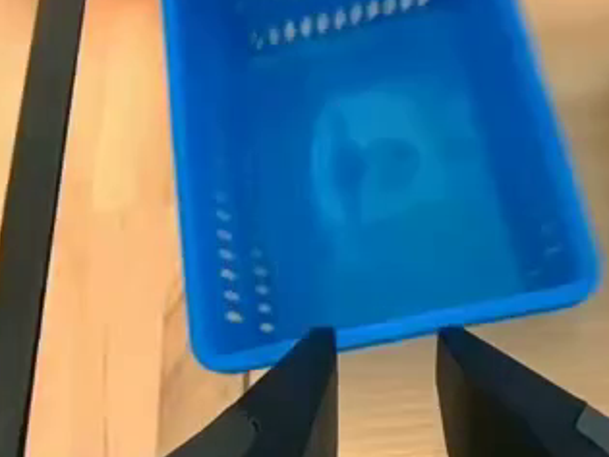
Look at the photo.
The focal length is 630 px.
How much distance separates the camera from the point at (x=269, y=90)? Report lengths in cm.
around 27.6 cm
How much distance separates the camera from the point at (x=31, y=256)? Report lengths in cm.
around 11.8 cm
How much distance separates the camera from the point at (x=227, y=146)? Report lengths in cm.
around 24.2 cm
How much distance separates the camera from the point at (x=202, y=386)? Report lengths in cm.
around 28.6 cm
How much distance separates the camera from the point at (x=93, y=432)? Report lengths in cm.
around 29.0 cm
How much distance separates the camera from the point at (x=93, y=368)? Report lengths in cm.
around 30.1 cm
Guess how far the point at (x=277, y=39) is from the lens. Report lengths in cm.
around 27.7 cm
